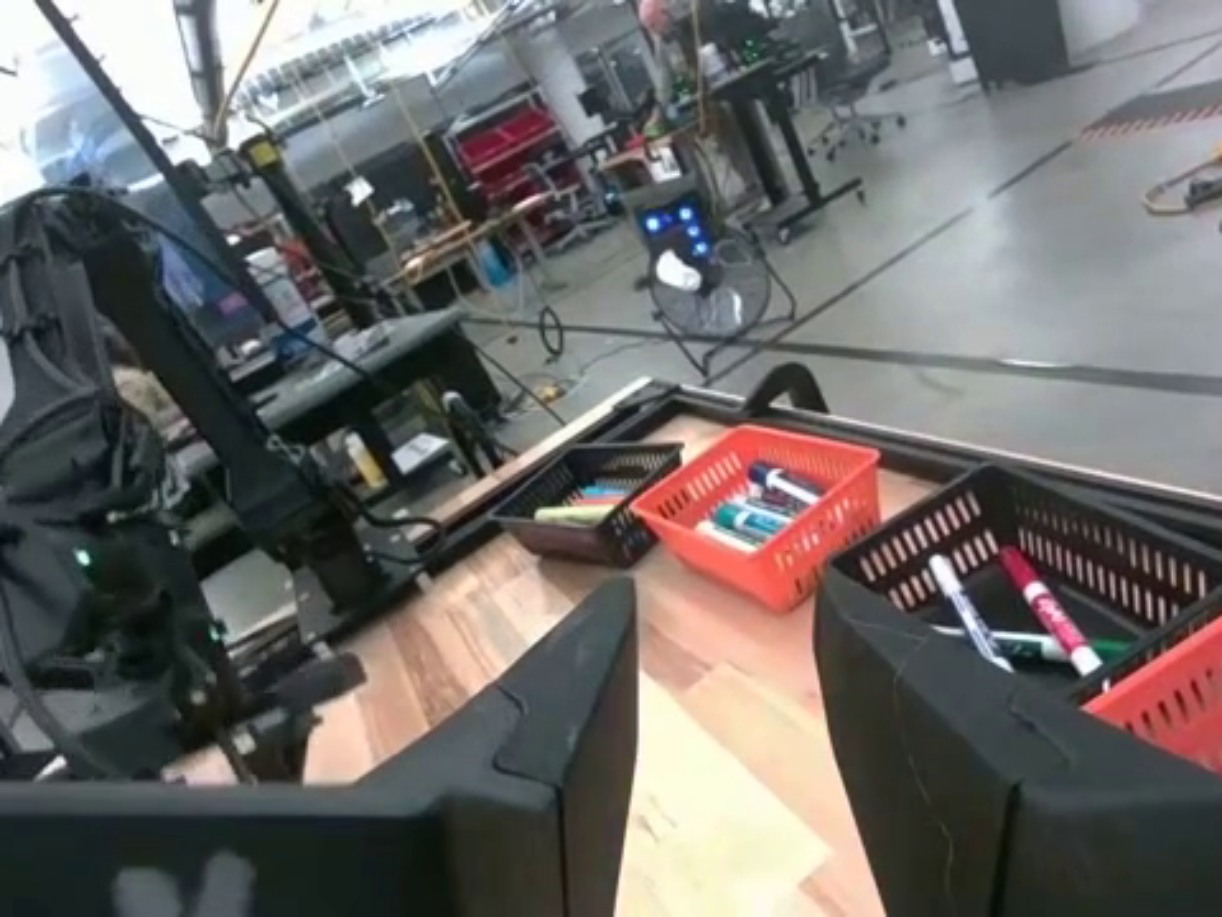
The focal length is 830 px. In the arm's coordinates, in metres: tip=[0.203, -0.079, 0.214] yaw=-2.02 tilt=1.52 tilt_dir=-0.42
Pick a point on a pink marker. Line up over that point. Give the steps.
Pink marker: pixel (1055, 620)
Spot straight below the gripper: below the image
Offset right in the image ~ 0.101 m
Offset up in the image ~ 0.219 m
Image right, in the arm's axes = (cos(yaw), sin(yaw)) = (cos(-2.02), sin(-2.02)) = (-0.434, -0.901)
Image up, in the arm's axes = (-sin(yaw), cos(yaw)) = (0.901, -0.434)
Move = offset right * image right + offset up * image up = 0.101 * (-0.434, -0.901) + 0.219 * (0.901, -0.434) = (0.153, -0.186) m
New position = tip + move = (0.203, -0.079) + (0.153, -0.186) = (0.356, -0.265) m
Distance to move = sqrt(0.153**2 + (-0.186)**2) = 0.241 m
Already lined up (within 0.02 m)? 0.241 >= 0.02, so no
